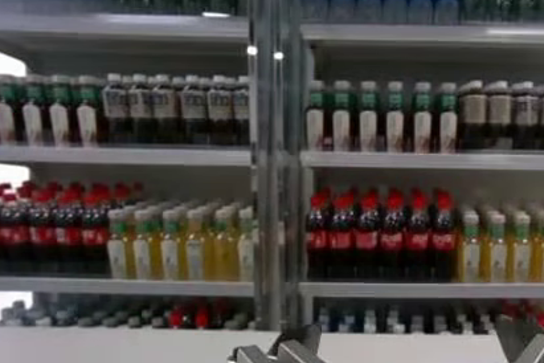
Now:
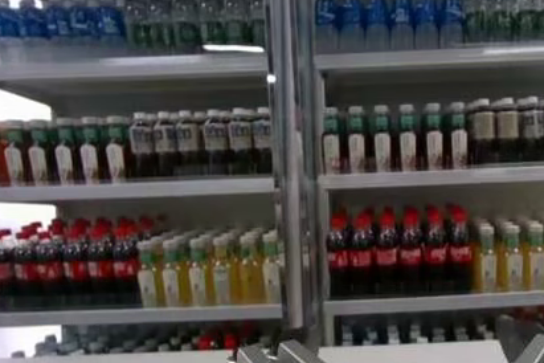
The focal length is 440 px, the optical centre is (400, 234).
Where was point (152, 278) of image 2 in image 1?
[123, 249]
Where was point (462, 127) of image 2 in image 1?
[452, 110]
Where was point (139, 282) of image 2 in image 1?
[109, 252]
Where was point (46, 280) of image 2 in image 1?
[12, 244]
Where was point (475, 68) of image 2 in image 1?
[471, 48]
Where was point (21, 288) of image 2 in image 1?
out of view
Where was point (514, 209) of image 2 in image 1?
[502, 199]
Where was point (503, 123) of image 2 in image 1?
[495, 108]
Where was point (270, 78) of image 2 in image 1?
[250, 48]
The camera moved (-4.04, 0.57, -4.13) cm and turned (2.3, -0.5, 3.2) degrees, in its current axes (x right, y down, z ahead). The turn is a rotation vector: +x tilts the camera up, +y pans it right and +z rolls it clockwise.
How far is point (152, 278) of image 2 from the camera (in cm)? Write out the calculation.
Match in image 1: (123, 249)
Lens distortion: small
Without the rotation = (123, 249) rotated by (-2.3, 0.5, -3.2) degrees = (129, 282)
Shift in x = 129 - 152 = -23 px
Pixels from centre = 129 - 400 = -271 px
Depth = (focal length * move right - pixels from centre * move ahead) / shift = (440 * (-4.04) - (-271) * (-4.13)) / (-23) = (-1777.6 - 1119.23) / (-23) = -2896.83 / (-23) = 125.9 cm
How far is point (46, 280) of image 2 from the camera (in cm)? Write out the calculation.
Match in image 1: (12, 244)
Lens distortion: small
Without the rotation = (12, 244) rotated by (-2.3, 0.5, -3.2) degrees = (19, 283)
Shift in x = 19 - 46 = -27 px
Pixels from centre = 19 - 400 = -381 px
Depth = (focal length * move right - pixels from centre * move ahead) / shift = (440 * (-4.04) - (-381) * (-4.13)) / (-27) = (-1777.6 - 1573.53) / (-27) = -3351.13 / (-27) = 124.1 cm
